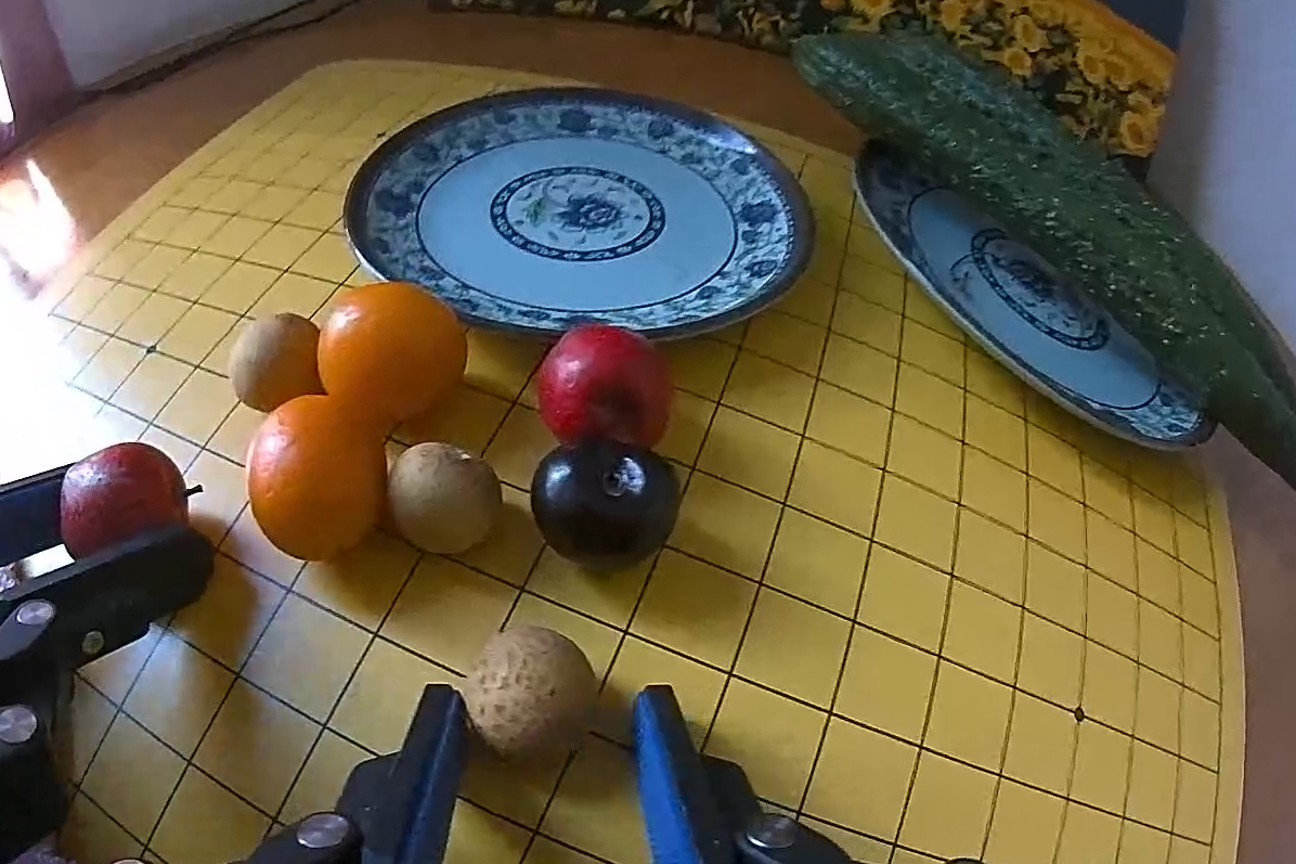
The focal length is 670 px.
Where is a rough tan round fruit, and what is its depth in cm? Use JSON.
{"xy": [529, 685], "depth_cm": 10.9}
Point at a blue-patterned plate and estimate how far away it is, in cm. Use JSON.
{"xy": [559, 205], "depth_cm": 20.1}
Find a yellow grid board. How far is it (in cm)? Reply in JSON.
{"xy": [908, 572], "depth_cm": 14.4}
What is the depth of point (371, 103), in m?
0.252
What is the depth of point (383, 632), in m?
0.136
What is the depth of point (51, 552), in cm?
14.0
